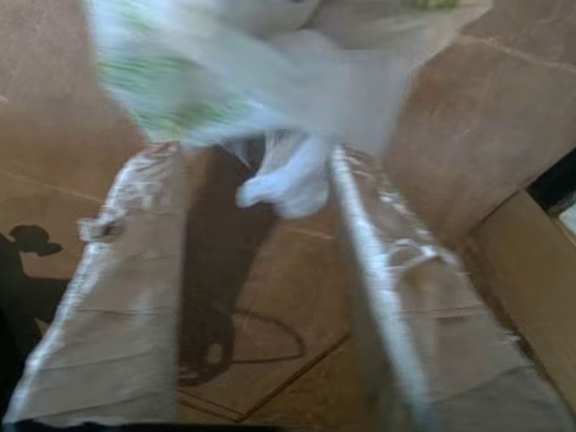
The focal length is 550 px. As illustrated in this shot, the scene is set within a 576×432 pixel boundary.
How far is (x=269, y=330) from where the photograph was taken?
25.65 inches

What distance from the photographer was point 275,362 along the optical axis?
689mm

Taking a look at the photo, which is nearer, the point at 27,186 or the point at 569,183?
the point at 27,186

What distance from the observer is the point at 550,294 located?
560 mm

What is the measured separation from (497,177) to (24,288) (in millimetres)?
493

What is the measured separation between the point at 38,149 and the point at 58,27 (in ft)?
0.36

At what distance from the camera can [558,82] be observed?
53.9 centimetres

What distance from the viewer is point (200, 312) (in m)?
0.61

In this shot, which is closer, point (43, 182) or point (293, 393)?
point (43, 182)

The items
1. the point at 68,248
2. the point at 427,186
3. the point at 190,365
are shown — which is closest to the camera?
the point at 68,248

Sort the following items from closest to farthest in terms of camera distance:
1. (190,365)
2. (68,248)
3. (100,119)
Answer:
(100,119) → (68,248) → (190,365)

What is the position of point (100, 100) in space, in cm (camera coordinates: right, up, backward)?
(-15.6, 9.6, -43.9)

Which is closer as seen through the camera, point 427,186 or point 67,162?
point 67,162

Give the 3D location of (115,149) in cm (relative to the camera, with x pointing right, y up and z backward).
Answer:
(-15.2, 5.9, -47.0)

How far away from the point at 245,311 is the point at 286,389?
0.16 m

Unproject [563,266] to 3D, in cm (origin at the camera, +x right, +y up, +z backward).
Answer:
(25.4, -4.7, -56.0)

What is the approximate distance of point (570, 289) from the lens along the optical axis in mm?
548

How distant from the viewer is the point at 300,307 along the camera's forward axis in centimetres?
63.8

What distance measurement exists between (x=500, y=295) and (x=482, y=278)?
2.5 cm

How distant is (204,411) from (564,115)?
1.754 ft

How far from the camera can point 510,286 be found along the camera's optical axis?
23.36 inches

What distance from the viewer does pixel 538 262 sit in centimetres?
58.1

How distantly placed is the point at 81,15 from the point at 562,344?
1.620 ft
